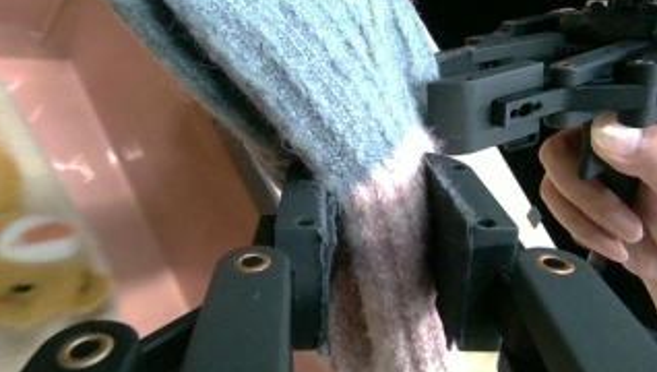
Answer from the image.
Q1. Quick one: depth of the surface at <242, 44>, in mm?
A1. 89 millimetres

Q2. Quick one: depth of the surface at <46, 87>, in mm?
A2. 235 millimetres

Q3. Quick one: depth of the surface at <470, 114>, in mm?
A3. 132 millimetres

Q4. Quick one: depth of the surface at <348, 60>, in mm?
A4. 103 millimetres

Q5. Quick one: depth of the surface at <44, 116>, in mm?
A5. 228 millimetres

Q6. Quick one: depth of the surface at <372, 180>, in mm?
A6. 96 millimetres

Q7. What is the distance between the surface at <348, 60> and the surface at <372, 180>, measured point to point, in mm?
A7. 30 millimetres

